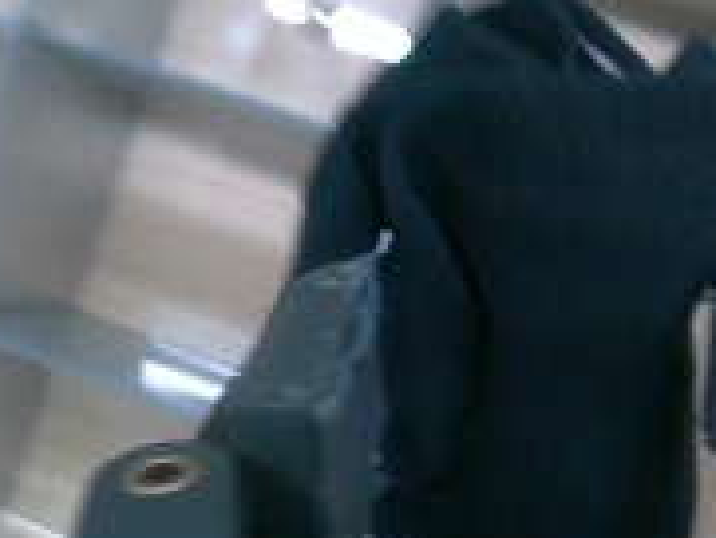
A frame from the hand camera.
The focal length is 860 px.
The estimated depth of the grey plastic divided tray at (37, 104) from the camera is 18.9 centimeters.
The dark navy folded cloth at (551, 322) appears at a camera distance of 10.2 centimeters.
The range from the camera to pixel (500, 350) is 10.6 centimeters.
